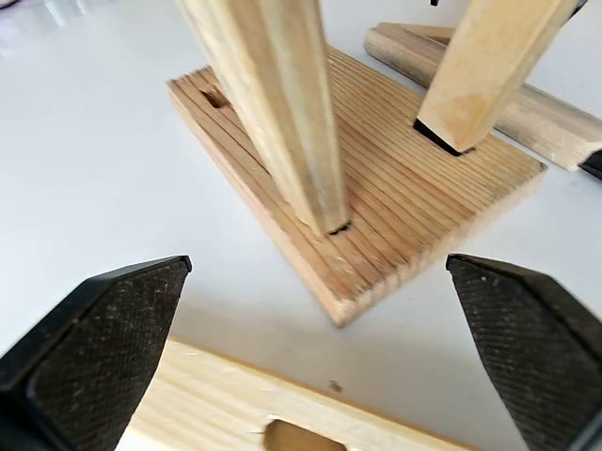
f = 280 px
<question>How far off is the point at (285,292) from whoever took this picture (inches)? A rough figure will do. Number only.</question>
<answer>6</answer>
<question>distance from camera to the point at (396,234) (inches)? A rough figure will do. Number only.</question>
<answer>6</answer>
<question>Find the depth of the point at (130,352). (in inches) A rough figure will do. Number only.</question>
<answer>3</answer>
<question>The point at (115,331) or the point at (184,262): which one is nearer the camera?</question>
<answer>point at (115,331)</answer>
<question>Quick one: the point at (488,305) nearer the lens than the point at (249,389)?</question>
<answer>yes</answer>
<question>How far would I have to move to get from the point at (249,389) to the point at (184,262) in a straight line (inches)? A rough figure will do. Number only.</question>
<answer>2</answer>
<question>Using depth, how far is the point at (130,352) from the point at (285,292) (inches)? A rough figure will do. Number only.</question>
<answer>3</answer>
